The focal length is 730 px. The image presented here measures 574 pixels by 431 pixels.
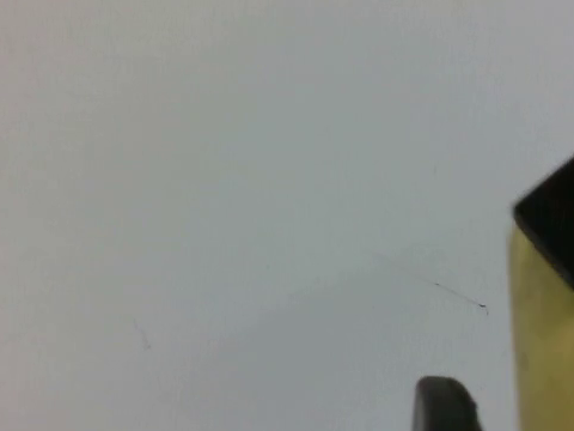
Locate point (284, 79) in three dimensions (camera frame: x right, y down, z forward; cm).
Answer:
(-0.2, -8.8, 47.6)

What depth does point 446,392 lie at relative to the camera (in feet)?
0.345

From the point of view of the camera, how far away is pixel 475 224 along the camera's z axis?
1.774 ft

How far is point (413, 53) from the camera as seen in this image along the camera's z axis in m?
0.509

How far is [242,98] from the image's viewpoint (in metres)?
0.467

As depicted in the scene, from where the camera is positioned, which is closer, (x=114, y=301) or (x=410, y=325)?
(x=114, y=301)

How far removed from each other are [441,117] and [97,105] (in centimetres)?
23.9

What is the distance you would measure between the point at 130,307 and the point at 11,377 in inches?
3.07

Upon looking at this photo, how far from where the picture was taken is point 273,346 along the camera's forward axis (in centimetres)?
48.7

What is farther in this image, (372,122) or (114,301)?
(372,122)

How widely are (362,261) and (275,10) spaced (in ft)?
0.584

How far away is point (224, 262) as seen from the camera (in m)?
0.470

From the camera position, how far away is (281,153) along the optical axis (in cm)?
48.0

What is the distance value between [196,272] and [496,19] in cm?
28.2

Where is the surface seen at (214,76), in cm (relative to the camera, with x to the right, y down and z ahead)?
(-4.5, -8.7, 45.9)

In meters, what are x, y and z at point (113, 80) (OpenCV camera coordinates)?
(-0.103, -0.080, 0.438)

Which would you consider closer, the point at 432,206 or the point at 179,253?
the point at 179,253

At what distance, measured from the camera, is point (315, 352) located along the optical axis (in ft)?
1.638

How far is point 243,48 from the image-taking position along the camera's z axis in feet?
1.525

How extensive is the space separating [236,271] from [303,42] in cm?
15.5

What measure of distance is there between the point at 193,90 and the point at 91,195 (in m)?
0.090
